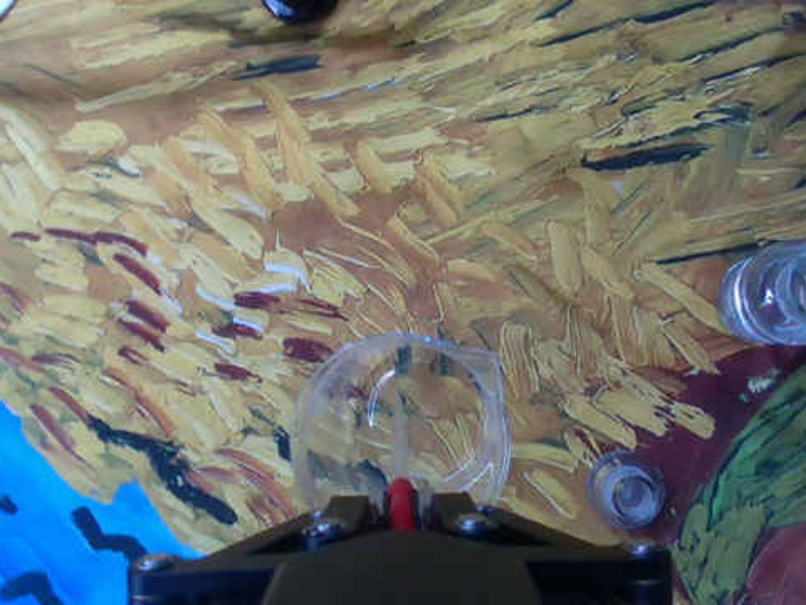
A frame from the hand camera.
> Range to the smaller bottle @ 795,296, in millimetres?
The camera is 326 mm from the smaller bottle @ 795,296.
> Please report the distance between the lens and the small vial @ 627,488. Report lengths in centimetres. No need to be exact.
It's about 38 cm away.
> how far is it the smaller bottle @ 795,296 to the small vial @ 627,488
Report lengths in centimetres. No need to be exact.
About 13 cm.
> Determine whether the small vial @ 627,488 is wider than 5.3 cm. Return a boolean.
False
